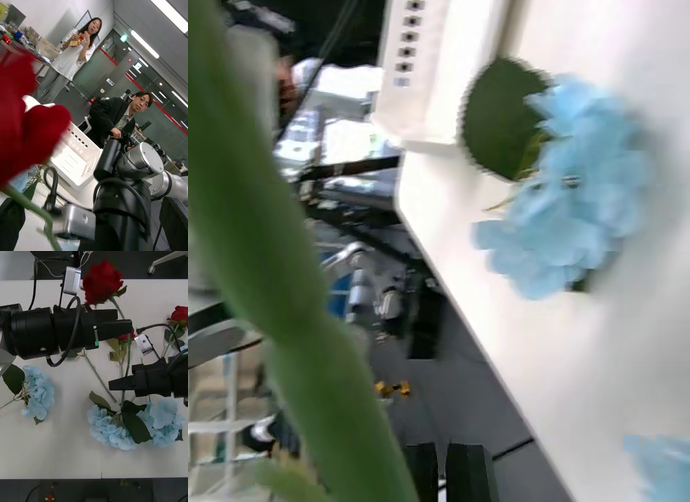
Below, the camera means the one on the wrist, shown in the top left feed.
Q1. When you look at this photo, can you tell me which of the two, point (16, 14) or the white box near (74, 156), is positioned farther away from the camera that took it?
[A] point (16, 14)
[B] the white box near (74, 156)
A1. [A] point (16, 14)

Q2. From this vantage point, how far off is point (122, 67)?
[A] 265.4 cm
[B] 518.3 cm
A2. [B] 518.3 cm

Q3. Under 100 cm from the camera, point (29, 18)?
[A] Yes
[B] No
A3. [B] No

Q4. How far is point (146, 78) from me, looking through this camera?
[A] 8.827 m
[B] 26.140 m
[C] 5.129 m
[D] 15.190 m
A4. [C] 5.129 m

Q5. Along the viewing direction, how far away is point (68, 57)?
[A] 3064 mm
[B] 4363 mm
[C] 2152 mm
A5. [C] 2152 mm

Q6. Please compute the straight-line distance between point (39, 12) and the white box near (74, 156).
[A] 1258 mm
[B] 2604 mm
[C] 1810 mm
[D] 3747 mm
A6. [B] 2604 mm

